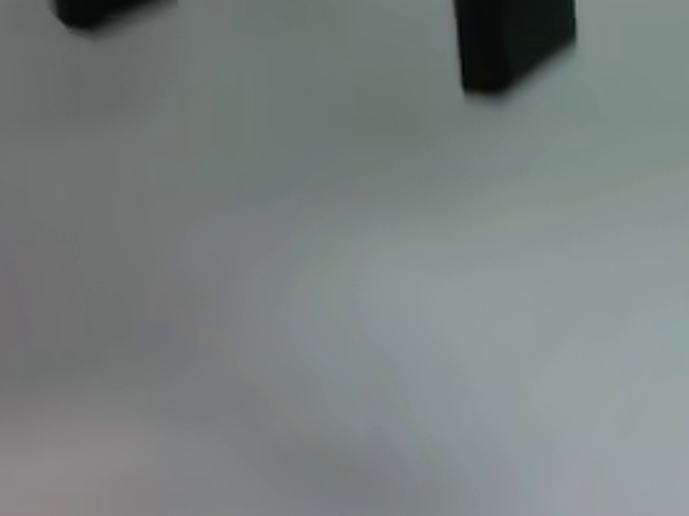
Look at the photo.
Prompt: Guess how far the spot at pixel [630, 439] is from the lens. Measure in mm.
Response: 252

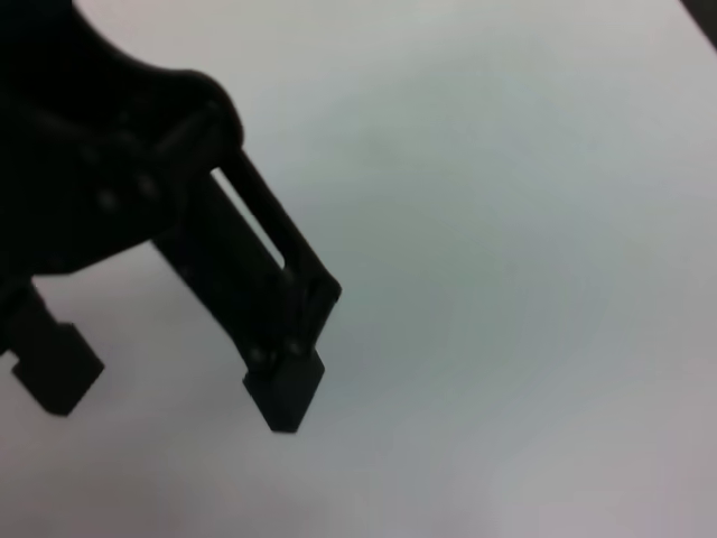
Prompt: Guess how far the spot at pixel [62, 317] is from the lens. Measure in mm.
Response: 252

